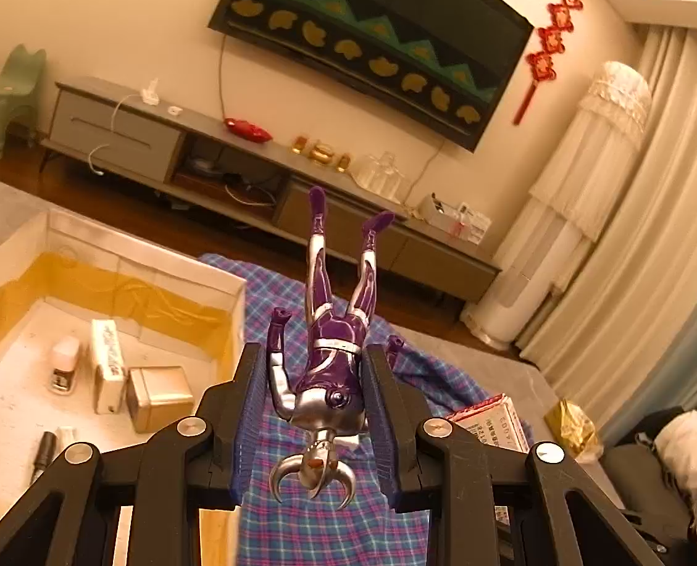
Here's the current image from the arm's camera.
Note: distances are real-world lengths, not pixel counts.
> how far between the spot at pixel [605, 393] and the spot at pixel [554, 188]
1.10m
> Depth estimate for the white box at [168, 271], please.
0.34m
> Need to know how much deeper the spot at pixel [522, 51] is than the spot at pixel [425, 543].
1.23m
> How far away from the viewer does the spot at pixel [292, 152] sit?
1.70m
